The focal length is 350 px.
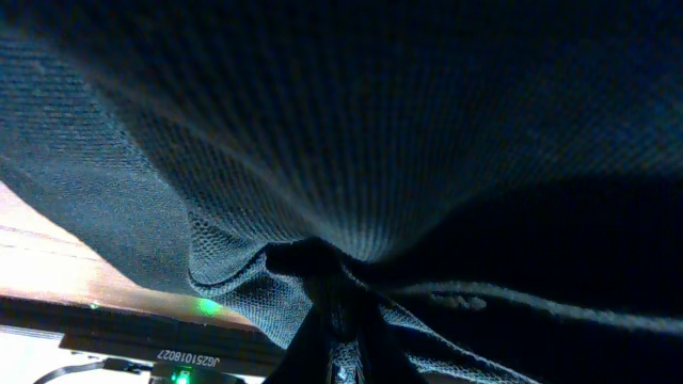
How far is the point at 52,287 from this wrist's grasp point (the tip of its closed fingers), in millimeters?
221

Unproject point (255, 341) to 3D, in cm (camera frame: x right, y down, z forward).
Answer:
(-6.4, 10.8, 25.1)

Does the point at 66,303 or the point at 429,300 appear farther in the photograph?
the point at 66,303

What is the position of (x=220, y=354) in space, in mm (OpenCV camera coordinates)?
(-89, 116, 247)

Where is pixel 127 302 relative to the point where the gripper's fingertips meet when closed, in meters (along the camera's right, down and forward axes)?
(-0.144, 0.040, 0.134)

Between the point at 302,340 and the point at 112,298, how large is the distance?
0.218 meters

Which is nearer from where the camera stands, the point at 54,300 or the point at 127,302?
the point at 127,302

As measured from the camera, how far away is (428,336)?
9.6 cm

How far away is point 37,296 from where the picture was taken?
25.0cm

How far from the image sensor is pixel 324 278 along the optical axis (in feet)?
0.272

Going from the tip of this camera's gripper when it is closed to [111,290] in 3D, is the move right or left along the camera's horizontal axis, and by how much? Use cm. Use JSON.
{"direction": "left", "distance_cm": 13.8}

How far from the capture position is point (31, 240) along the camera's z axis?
142mm

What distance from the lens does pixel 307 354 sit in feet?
0.206

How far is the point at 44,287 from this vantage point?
220 mm

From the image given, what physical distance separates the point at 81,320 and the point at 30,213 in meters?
0.192

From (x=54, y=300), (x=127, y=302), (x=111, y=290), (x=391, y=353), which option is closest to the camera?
(x=391, y=353)

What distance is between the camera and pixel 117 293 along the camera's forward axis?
212 millimetres

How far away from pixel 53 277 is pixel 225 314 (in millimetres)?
97

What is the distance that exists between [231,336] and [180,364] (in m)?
0.038

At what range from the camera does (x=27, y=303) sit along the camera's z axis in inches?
10.61

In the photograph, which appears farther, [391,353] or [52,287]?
[52,287]

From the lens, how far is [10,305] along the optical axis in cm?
26.9

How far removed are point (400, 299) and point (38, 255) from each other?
0.569 ft

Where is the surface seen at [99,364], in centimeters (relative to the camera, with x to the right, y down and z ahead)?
(-18.6, 13.1, 26.2)

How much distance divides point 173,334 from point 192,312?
0.044 metres

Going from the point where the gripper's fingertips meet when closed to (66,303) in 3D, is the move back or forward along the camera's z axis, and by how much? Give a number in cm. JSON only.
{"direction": "forward", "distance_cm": 16.7}

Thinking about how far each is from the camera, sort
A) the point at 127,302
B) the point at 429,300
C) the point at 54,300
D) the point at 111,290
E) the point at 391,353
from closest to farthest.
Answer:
1. the point at 391,353
2. the point at 429,300
3. the point at 111,290
4. the point at 127,302
5. the point at 54,300
